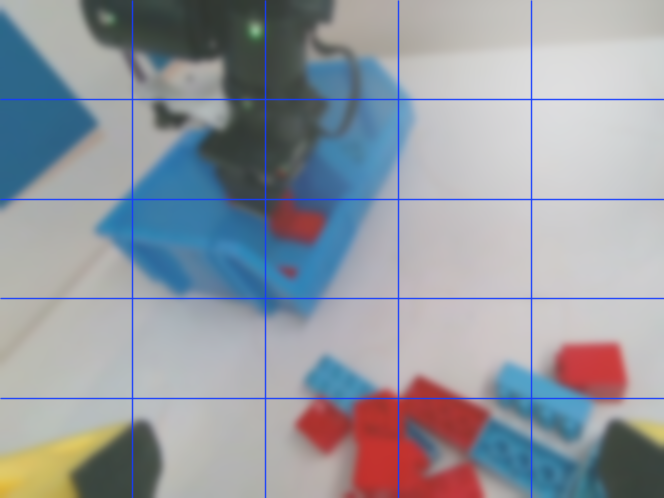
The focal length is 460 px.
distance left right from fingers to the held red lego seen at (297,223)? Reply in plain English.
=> Roughly 8.7 cm left.
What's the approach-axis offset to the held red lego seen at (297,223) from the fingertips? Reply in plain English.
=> 42.7 cm or so.
